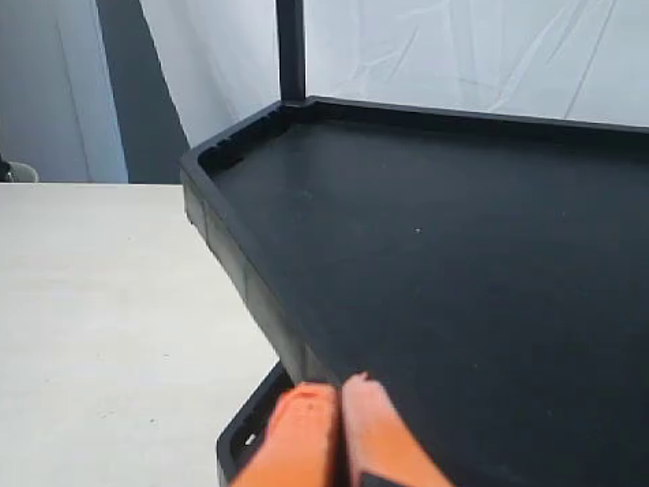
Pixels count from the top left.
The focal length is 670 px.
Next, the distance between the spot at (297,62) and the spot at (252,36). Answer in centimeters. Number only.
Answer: 30.1
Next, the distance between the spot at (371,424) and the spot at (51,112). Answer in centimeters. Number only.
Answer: 105.5
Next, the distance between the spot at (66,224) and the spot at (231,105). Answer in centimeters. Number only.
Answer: 27.3
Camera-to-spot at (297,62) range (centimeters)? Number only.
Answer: 52.6
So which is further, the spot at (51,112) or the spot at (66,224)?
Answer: spot at (51,112)
